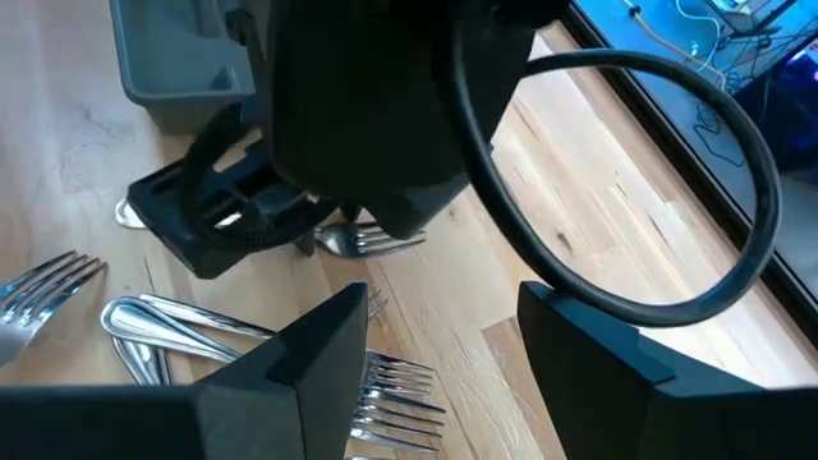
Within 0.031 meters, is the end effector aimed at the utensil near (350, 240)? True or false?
false
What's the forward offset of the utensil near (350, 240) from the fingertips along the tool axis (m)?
~0.171 meters
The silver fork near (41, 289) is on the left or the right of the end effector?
left
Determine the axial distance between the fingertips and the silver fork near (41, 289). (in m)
~0.097 meters
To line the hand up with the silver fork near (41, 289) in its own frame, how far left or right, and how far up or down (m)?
left 0.207 meters, then down 0.050 meters
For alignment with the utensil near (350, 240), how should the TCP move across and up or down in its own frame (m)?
left 0.052 meters, then down 0.052 meters
